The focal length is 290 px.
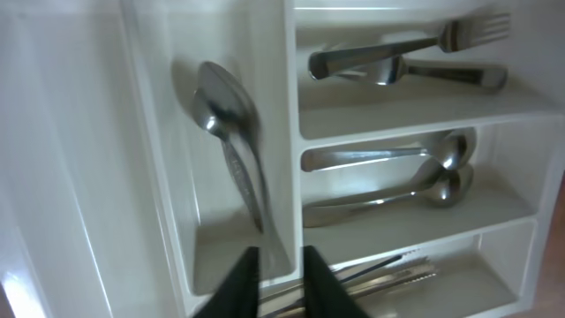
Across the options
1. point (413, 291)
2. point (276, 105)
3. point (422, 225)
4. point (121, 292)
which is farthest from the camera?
point (413, 291)

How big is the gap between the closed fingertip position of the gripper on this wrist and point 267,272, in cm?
13.0

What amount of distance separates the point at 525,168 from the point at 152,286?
35.6 cm

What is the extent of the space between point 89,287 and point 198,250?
88 mm

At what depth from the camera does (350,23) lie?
214 millimetres

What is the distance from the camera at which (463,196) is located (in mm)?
286

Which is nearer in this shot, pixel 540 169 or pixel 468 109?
pixel 468 109

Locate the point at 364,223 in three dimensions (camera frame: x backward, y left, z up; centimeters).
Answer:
(-25.6, -7.2, -5.7)

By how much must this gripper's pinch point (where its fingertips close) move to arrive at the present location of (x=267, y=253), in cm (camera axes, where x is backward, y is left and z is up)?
(-13.2, 1.2, -4.1)

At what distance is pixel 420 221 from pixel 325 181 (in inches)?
3.86

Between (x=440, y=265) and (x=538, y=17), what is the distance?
25.4 cm

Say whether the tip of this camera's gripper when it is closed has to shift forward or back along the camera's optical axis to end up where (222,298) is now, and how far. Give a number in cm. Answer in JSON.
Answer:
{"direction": "back", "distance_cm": 3.1}

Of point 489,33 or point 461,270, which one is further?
point 461,270

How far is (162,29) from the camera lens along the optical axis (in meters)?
0.185

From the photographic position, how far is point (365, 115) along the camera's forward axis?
218 mm

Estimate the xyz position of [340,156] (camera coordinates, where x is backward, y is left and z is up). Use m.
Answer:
(-0.244, -0.048, 0.002)

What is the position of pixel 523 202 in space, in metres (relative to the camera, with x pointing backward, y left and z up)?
(-0.278, -0.235, -0.042)

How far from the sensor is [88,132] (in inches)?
7.55

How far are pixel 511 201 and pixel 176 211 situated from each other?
313mm

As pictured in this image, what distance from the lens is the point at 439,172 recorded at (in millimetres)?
272

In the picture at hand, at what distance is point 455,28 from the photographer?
0.238 meters

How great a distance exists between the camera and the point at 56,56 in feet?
0.575

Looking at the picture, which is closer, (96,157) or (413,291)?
(96,157)

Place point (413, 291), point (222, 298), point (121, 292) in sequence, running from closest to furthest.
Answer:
1. point (222, 298)
2. point (121, 292)
3. point (413, 291)

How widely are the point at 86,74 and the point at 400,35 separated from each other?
8.98 inches

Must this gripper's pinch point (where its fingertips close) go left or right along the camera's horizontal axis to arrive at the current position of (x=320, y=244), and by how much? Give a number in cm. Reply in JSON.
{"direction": "right", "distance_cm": 3.2}

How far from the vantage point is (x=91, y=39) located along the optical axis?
7.00 inches
